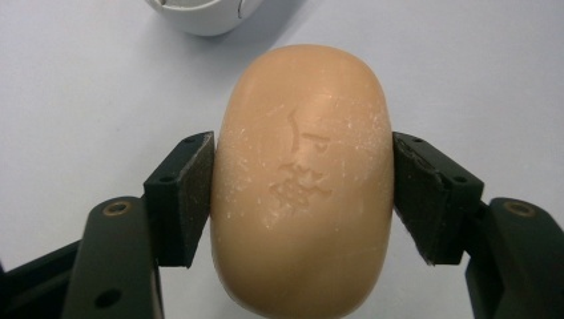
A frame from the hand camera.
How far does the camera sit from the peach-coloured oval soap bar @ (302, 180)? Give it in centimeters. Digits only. 8.0
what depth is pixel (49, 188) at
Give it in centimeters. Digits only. 19.2
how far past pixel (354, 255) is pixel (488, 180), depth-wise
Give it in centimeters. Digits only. 10.8
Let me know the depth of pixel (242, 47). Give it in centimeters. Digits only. 21.6
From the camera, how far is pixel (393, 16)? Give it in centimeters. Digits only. 21.6
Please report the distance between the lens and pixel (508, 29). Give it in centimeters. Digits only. 21.1
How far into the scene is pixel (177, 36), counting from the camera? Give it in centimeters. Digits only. 22.0
